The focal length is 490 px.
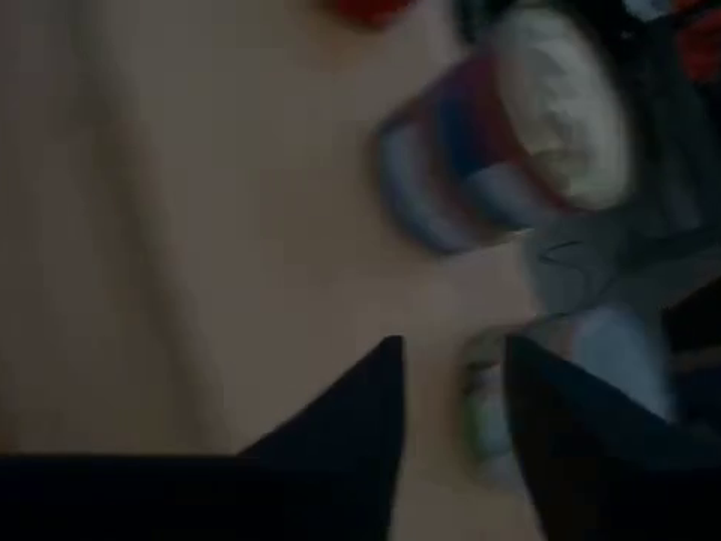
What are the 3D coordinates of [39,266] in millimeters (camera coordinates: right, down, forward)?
(-168, -2, 274)

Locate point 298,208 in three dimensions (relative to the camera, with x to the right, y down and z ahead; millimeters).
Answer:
(-25, -25, 202)

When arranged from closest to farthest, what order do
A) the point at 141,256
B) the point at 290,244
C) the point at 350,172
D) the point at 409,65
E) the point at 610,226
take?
1. the point at 290,244
2. the point at 350,172
3. the point at 409,65
4. the point at 141,256
5. the point at 610,226

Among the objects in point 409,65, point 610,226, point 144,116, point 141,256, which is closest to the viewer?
point 144,116

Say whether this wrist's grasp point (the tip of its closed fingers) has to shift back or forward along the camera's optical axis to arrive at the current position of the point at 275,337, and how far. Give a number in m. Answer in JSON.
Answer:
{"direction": "forward", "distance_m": 0.076}

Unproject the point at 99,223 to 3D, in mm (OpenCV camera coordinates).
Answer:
(-149, -27, 295)

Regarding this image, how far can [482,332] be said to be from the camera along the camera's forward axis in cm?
24.8

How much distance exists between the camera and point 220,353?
17.0 centimetres

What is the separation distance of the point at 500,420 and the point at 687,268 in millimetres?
3254

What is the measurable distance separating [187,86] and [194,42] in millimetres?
20

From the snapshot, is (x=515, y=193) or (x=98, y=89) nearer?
(x=515, y=193)

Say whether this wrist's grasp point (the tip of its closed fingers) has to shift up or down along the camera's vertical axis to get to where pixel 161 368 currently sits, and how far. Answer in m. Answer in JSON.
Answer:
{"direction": "down", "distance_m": 0.038}

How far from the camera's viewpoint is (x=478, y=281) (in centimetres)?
25.5

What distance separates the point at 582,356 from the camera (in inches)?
7.52

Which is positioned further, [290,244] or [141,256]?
[141,256]

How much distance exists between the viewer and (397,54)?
259mm

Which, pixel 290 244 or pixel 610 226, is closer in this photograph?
pixel 290 244

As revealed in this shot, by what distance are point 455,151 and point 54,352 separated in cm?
22.9

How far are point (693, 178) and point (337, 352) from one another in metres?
2.849

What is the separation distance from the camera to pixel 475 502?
218 millimetres

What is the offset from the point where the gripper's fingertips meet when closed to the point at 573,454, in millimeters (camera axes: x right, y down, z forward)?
(13, 11, -31)

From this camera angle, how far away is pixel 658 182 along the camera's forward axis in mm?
2529

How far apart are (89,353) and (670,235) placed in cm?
283.4

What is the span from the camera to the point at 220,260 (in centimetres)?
17.8

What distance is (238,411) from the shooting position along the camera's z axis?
6.66 inches

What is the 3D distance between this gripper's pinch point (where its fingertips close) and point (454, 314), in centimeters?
13.4
